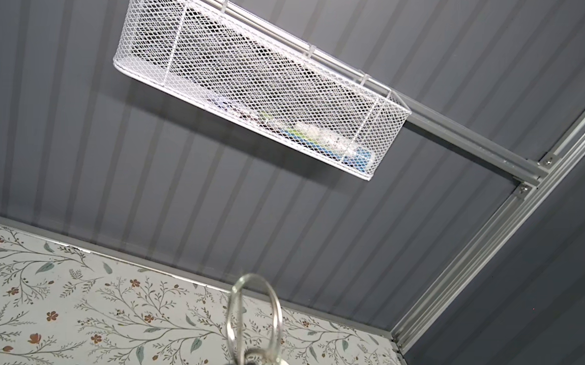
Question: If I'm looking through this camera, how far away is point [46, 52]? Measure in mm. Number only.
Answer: 457

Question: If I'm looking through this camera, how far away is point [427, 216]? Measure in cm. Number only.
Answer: 74.9

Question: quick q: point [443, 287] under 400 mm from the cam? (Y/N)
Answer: N

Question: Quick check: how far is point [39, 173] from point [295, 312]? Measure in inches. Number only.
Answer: 22.7

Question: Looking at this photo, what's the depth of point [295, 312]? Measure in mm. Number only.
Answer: 734

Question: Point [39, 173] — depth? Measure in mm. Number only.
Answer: 531

